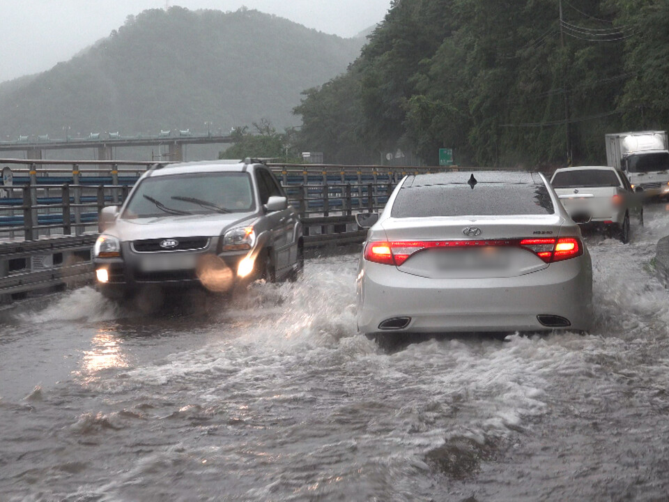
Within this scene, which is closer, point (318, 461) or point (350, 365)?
point (318, 461)

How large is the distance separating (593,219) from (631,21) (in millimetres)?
33803

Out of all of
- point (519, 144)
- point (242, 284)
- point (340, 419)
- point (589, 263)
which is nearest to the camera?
point (340, 419)

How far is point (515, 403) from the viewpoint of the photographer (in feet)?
18.0

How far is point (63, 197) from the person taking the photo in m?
15.3

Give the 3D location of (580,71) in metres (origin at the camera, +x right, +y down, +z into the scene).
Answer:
(14.92, -10.90, 61.10)

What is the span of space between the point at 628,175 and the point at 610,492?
4130 centimetres

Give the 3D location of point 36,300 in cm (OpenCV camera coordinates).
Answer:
(-331, 55, 1103)

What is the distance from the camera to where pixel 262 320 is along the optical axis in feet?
31.3

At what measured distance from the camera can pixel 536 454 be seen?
4.53 m

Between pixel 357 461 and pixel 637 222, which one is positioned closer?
pixel 357 461

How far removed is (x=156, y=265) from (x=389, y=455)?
6186 mm

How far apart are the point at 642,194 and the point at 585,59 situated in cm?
3588

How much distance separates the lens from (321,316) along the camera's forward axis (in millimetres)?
8484

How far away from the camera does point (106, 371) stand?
22.9ft

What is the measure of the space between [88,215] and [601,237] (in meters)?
10.6

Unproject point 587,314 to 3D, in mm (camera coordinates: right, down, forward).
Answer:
(1789, 447, 7124)

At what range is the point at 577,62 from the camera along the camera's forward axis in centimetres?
5937

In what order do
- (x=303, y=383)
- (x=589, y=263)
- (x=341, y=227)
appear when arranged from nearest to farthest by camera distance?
(x=303, y=383), (x=589, y=263), (x=341, y=227)

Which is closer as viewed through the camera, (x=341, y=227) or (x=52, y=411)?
(x=52, y=411)

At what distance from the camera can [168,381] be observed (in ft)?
21.1

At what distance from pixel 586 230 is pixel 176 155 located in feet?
191

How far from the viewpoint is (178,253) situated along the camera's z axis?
10217 mm
